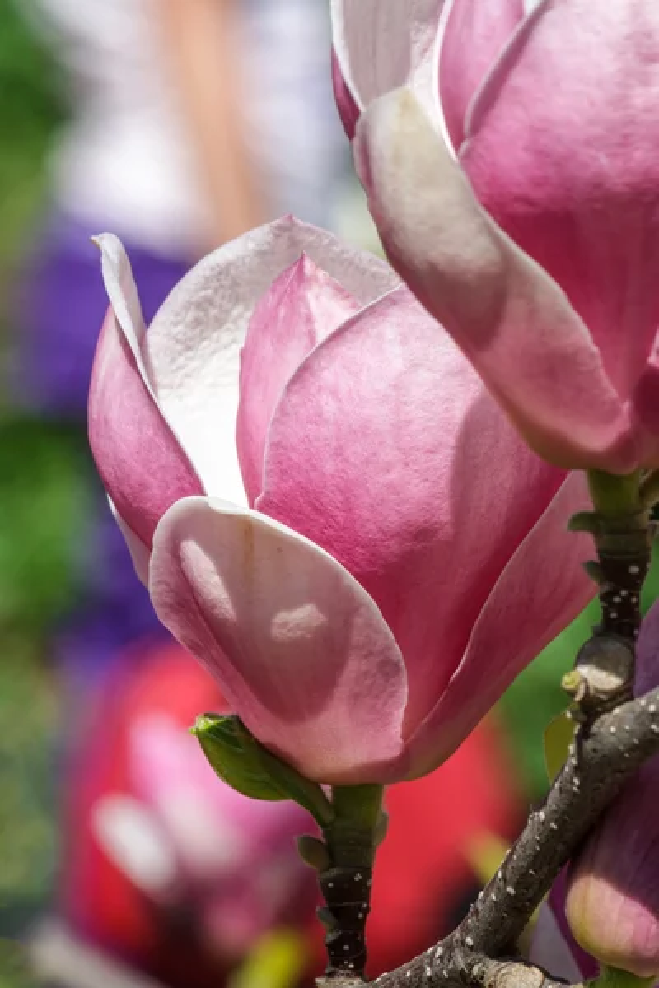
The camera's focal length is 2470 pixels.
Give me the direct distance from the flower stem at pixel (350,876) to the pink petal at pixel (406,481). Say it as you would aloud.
seven centimetres
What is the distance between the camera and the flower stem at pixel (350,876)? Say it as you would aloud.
thirty-nine centimetres
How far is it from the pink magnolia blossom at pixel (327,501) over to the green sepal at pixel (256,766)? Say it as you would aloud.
five centimetres
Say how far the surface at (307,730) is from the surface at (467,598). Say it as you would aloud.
three centimetres
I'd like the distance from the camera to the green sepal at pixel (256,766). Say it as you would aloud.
thirty-nine centimetres
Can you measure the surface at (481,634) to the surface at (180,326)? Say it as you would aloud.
eight centimetres
